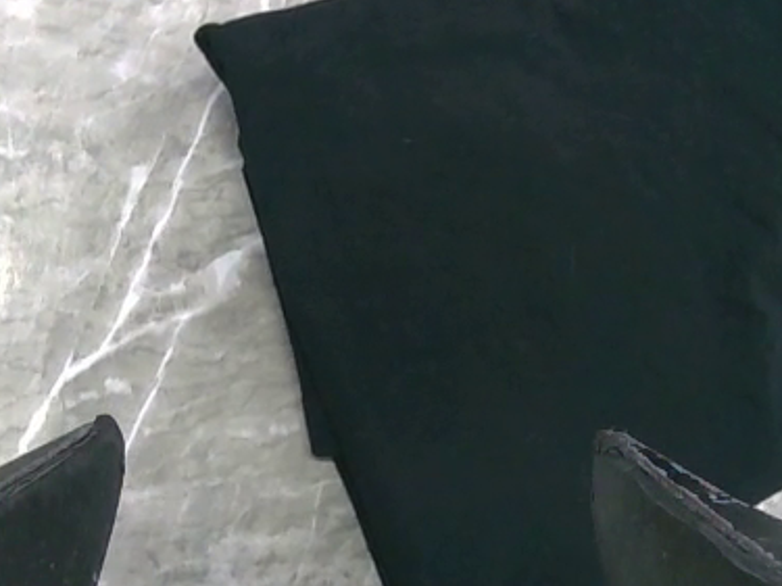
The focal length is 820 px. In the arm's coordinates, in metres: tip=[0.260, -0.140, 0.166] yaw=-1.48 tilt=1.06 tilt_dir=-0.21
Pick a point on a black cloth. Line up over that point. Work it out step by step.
Black cloth: at (536, 165)
Going straight down, the gripper lands at: (164, 437)
Offset right in the picture ≈ 0.144 m
Offset up in the picture ≈ 0.115 m
Picture right, in the arm's axes = (cos(yaw), sin(yaw)) = (cos(-1.48), sin(-1.48)) = (0.091, -0.996)
Picture up, in the arm's axes = (-sin(yaw), cos(yaw)) = (0.996, 0.091)
Move = offset right × picture right + offset up × picture up = 0.144 × (0.091, -0.996) + 0.115 × (0.996, 0.091) = (0.128, -0.133) m
Goal = tip + move = (0.260, -0.140) + (0.128, -0.133) = (0.388, -0.273) m
Distance to move = √(0.128² + (-0.133)²) = 0.185 m
Lined up before moving (within 0.02 m)? 0.185 ≥ 0.02, so no
